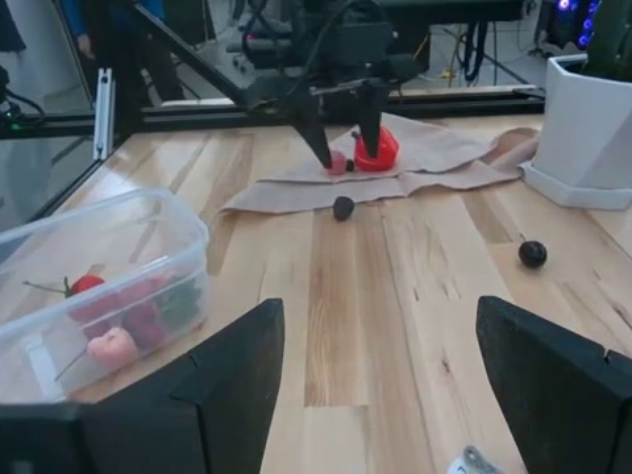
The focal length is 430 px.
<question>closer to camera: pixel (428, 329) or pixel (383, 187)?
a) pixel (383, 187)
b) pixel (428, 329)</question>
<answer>b</answer>
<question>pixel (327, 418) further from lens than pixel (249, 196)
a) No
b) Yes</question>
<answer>a</answer>
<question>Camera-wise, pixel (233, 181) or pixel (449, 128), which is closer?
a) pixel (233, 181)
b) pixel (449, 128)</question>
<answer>a</answer>
